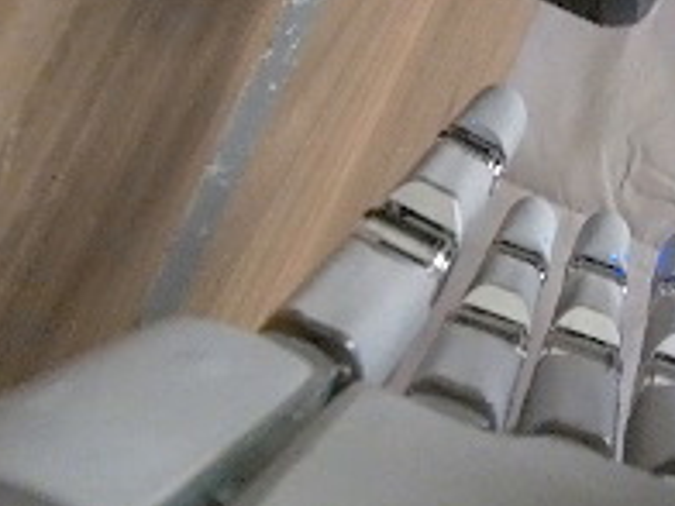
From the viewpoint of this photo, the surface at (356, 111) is 0.30 metres away.
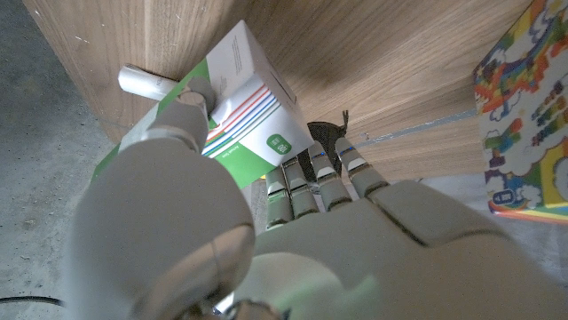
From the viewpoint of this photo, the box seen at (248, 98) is 0.10 metres away.
